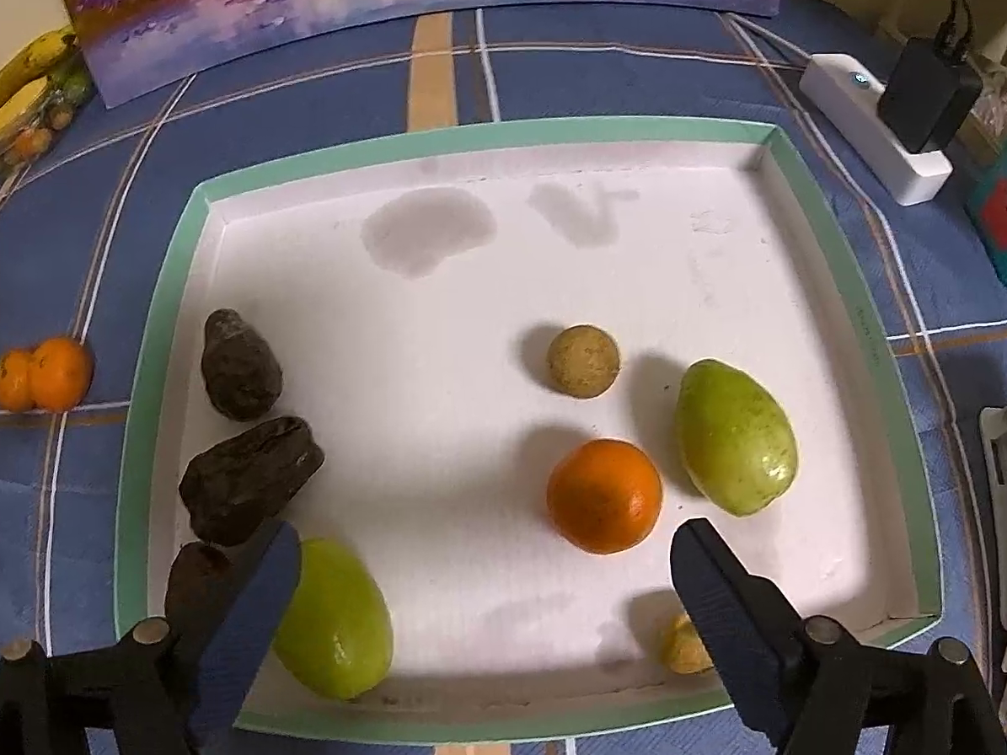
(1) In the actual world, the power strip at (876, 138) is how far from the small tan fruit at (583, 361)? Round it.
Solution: about 25 cm
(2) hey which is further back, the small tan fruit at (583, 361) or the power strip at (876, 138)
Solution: the power strip
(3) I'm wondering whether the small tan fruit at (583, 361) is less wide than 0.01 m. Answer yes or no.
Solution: no
